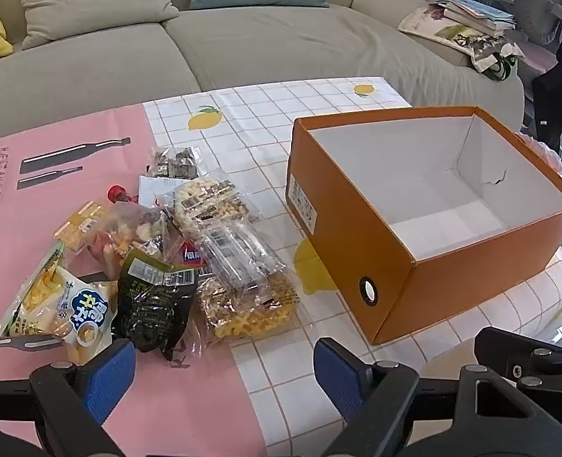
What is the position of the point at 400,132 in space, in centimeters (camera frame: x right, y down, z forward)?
(15.3, -12.1, 48.9)

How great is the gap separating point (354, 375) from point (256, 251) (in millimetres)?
276

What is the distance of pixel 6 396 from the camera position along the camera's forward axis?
7.3 cm

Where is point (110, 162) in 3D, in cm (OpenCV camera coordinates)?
(-23.9, -9.6, 53.4)

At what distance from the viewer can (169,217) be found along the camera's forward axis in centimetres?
41.1

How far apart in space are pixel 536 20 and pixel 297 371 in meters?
1.448

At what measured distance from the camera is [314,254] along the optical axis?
44.2 centimetres

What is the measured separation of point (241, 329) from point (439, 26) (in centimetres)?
119.9

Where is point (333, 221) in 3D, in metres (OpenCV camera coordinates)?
(0.051, -0.007, 0.387)

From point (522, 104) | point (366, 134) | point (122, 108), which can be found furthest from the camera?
point (522, 104)

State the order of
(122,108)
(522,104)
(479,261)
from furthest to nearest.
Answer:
(522,104)
(122,108)
(479,261)

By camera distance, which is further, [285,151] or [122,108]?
[122,108]

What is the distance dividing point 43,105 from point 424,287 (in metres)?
0.718

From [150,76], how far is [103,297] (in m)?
0.585

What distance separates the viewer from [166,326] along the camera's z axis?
33.2 centimetres

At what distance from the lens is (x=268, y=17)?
1.052 meters

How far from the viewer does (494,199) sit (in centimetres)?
52.6

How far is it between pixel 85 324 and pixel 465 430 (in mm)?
312

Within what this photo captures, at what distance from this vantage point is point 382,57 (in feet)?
3.016

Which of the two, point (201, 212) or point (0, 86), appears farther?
point (0, 86)

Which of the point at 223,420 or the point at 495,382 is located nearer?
the point at 495,382

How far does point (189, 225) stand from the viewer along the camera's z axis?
1.315 feet

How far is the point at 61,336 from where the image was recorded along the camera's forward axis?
0.289 metres
